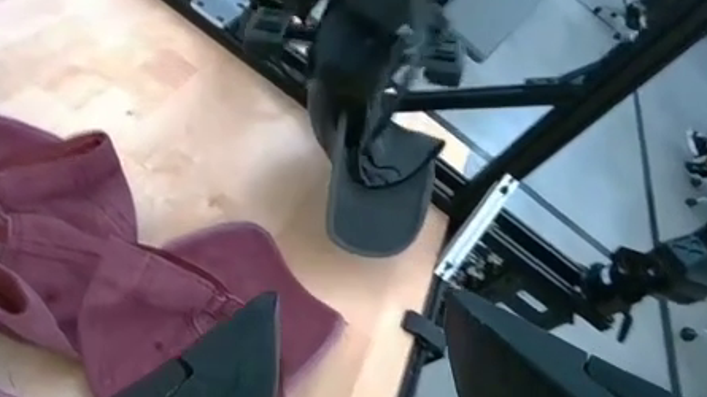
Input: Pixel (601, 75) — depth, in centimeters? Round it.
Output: 56 cm.
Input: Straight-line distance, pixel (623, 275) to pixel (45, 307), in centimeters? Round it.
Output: 70 cm.
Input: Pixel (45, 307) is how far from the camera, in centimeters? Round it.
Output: 32 cm.
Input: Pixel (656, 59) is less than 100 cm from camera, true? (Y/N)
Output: Y.
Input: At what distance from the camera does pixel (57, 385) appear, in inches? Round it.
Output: 14 in.
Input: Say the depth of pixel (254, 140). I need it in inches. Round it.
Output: 24 in.
